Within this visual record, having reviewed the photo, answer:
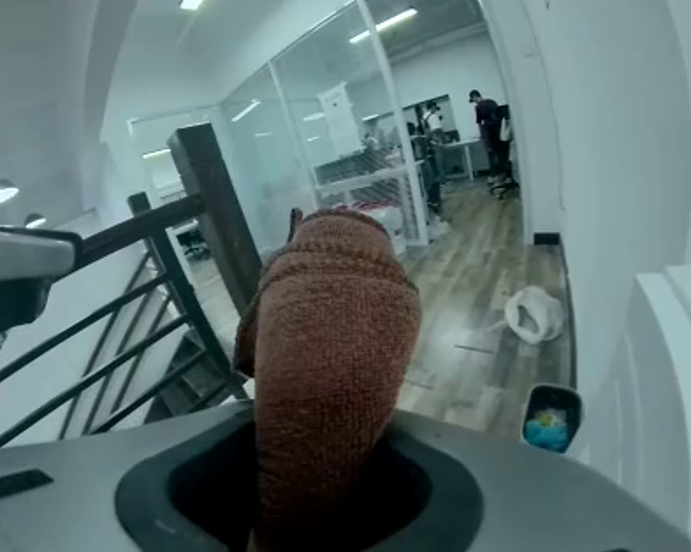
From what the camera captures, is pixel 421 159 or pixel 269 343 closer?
pixel 269 343

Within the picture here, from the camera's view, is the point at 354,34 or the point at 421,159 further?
the point at 421,159

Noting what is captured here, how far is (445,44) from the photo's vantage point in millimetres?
3542

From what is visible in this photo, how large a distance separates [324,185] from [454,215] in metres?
1.630

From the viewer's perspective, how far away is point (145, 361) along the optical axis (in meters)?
1.819

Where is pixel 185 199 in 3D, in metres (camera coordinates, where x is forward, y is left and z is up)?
(0.857, 0.591, 0.290)

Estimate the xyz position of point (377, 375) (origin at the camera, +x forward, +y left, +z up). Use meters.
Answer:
(0.075, -0.010, -0.029)

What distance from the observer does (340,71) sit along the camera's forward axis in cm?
217.0

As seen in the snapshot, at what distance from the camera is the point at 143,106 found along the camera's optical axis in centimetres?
232.3

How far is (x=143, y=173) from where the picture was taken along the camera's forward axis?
2.429 m

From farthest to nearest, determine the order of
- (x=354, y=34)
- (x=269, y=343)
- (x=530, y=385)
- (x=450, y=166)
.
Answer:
1. (x=450, y=166)
2. (x=354, y=34)
3. (x=530, y=385)
4. (x=269, y=343)

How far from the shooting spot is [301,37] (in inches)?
81.75

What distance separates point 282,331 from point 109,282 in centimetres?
254.6

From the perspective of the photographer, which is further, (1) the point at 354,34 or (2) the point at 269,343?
(1) the point at 354,34

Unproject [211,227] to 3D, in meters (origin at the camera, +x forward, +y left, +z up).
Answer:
(0.949, 0.522, 0.192)

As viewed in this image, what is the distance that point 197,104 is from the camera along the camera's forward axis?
290.8 centimetres

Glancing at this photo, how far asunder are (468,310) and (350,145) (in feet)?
6.227

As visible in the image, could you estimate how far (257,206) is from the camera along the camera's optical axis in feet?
12.468

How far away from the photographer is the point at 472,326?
139.8cm

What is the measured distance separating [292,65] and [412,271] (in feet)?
8.062

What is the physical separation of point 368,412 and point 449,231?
115.48 inches

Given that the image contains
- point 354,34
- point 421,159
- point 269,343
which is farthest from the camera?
point 421,159

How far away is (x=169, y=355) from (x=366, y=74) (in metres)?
3.083
